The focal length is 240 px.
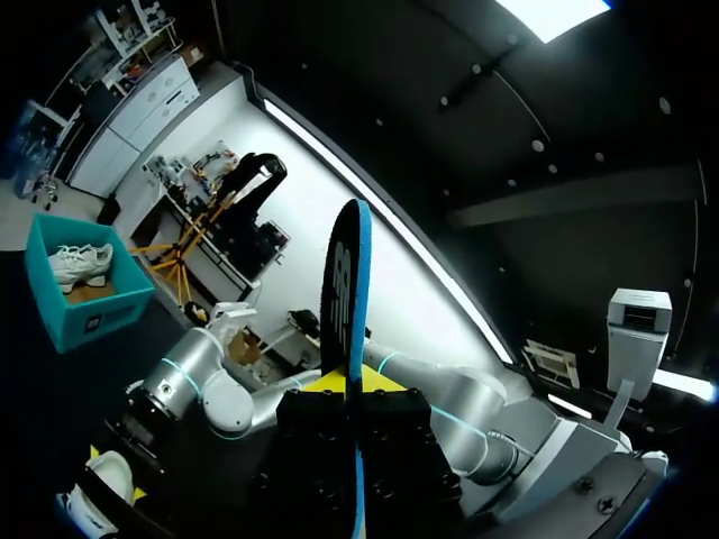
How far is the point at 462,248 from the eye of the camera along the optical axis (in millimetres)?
3243

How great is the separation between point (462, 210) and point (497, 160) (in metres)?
0.82

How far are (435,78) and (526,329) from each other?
4291 mm

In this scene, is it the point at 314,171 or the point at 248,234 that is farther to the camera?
the point at 314,171

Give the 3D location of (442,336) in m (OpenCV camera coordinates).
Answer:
(1.411, 1.009, 3.660)

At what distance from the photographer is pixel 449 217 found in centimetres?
289.1

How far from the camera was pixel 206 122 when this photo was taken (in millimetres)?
2375

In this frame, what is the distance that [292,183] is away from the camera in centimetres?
297.7

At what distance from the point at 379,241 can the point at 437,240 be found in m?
0.82

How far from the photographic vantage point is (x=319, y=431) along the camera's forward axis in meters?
0.07

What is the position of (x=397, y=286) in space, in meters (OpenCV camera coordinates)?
(0.587, 0.168, 3.413)

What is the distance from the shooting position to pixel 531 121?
3.978 feet

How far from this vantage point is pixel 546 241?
2.09 meters

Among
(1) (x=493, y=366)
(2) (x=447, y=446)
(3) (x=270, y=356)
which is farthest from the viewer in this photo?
(1) (x=493, y=366)

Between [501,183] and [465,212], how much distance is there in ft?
2.13

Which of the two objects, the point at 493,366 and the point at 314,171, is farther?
the point at 493,366

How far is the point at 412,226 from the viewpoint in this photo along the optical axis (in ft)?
9.81

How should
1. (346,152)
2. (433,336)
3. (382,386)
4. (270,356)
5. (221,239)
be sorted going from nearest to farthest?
(382,386) → (221,239) → (346,152) → (270,356) → (433,336)

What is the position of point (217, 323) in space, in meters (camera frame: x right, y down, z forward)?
(-1.355, 0.474, 1.994)

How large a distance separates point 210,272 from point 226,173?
138.2 cm

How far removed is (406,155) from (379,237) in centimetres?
123.9

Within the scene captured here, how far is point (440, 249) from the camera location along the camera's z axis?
124.31 inches

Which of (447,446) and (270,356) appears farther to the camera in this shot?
(270,356)
